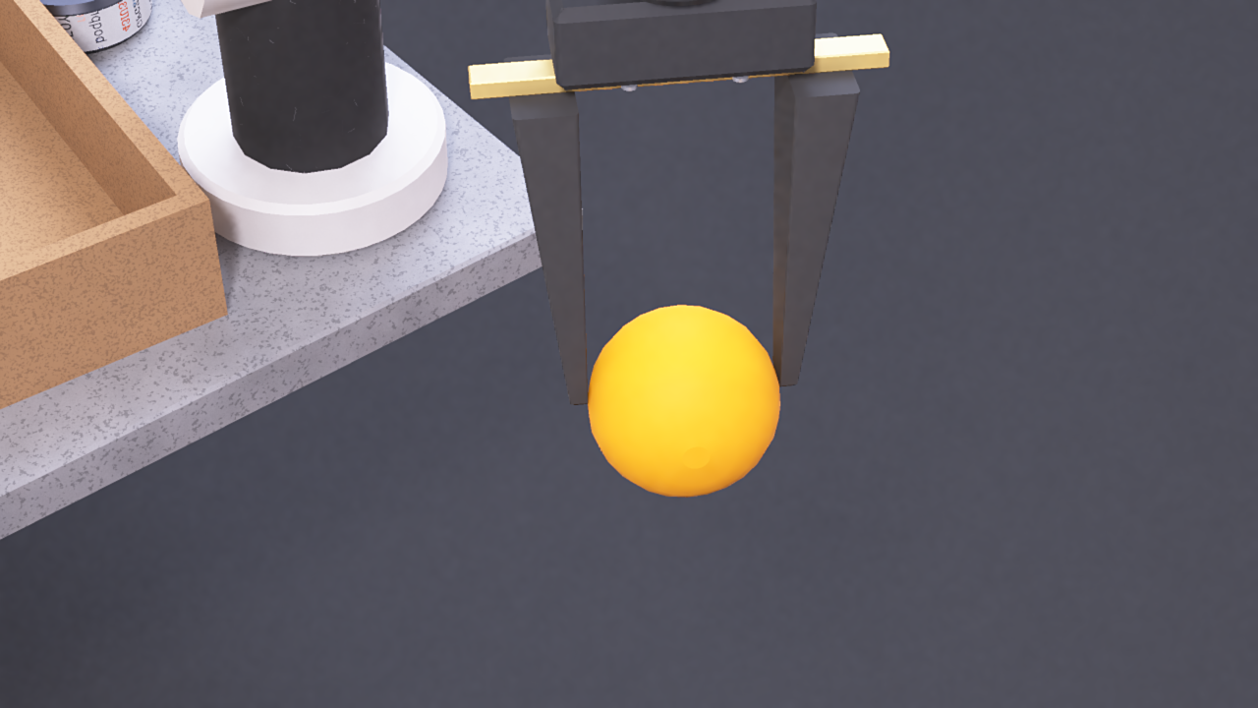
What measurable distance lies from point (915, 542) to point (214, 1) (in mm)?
1000

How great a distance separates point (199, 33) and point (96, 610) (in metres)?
0.682

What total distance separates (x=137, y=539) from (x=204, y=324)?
0.804m

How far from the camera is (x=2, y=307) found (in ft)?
3.143

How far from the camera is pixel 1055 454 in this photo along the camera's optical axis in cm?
188.3

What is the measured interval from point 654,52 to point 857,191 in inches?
61.44

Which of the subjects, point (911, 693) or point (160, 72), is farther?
point (911, 693)

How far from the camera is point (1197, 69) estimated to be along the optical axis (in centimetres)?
232.2

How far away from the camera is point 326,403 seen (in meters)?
1.918

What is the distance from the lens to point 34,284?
0.961 meters

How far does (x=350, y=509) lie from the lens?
1.822 metres

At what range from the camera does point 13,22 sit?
1.132 m

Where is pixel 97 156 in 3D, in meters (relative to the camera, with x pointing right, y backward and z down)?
(-0.281, -1.093, -0.104)

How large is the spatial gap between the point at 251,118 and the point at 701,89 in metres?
1.263

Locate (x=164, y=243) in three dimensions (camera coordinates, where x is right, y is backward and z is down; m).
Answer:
(-0.223, -0.993, -0.053)

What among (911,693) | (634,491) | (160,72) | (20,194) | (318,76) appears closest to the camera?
(318,76)

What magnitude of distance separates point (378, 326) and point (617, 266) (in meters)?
1.013

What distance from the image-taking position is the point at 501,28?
2.361m

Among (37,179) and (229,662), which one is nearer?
(37,179)

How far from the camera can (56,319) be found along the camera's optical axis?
3.219 ft

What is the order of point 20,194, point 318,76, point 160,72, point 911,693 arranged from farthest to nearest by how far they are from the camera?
point 911,693 > point 160,72 > point 20,194 > point 318,76

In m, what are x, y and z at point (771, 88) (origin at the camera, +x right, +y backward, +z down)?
(0.157, -2.285, -0.294)
